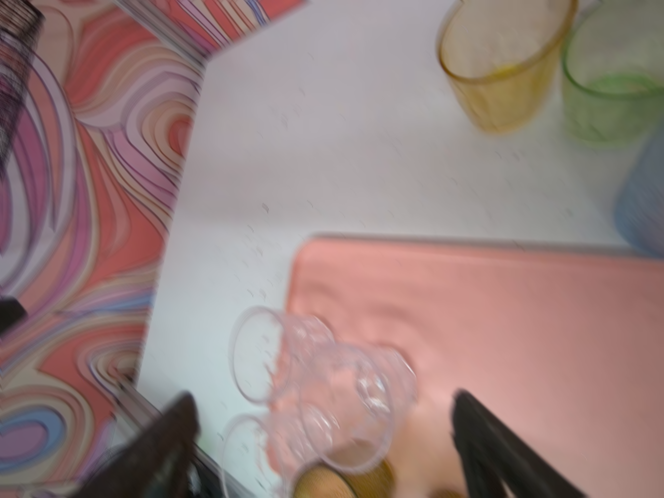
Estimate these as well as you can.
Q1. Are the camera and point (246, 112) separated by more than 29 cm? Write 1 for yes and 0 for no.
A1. 1

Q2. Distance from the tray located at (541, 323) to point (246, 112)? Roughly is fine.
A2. It comes to 53 cm.

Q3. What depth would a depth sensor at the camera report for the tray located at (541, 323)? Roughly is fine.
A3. 23 cm.

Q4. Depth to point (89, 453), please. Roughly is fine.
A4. Point (89, 453) sits about 56 cm away.

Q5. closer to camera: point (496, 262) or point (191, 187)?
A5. Closer: point (496, 262)

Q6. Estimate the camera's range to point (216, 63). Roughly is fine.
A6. Around 62 cm.

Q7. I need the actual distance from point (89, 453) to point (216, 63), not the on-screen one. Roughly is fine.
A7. Straight line: 83 cm.

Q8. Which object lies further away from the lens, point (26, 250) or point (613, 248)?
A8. Point (26, 250) is deeper.

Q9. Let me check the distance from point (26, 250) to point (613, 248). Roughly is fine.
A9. 79 cm or so.

